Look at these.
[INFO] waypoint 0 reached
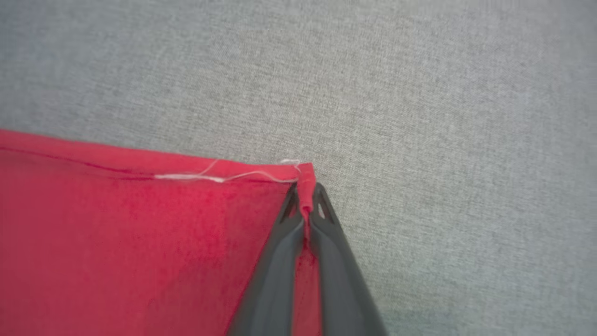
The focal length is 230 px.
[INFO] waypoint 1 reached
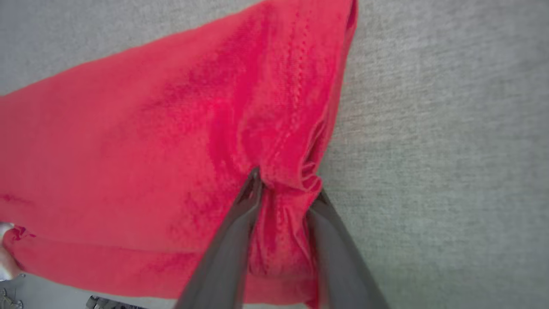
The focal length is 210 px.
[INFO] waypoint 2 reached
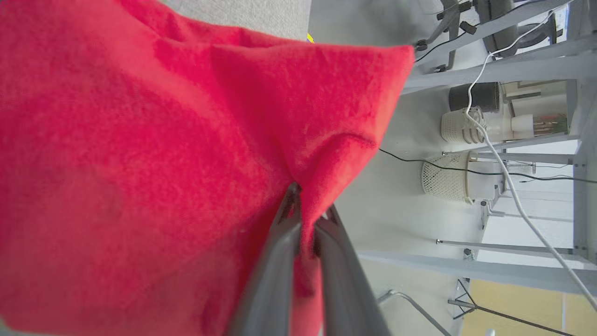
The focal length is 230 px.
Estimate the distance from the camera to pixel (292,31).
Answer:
I'd estimate 229 mm.
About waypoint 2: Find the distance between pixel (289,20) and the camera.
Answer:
228 mm, roughly.
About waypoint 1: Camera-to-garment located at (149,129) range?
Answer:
Looks like 107 mm.
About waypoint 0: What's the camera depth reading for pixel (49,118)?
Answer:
It's 110 mm away.
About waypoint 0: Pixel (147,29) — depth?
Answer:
I'd say 121 mm.
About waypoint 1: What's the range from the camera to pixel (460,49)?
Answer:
Estimated at 69 mm.
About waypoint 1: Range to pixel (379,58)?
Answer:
Roughly 77 mm from the viewpoint.
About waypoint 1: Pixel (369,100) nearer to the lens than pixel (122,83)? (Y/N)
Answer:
Y
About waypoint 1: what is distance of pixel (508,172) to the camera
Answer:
Depth: 71 mm.
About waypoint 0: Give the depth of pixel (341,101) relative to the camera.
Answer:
Looks like 122 mm.
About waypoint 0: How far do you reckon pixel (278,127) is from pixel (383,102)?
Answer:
Approximately 59 mm.
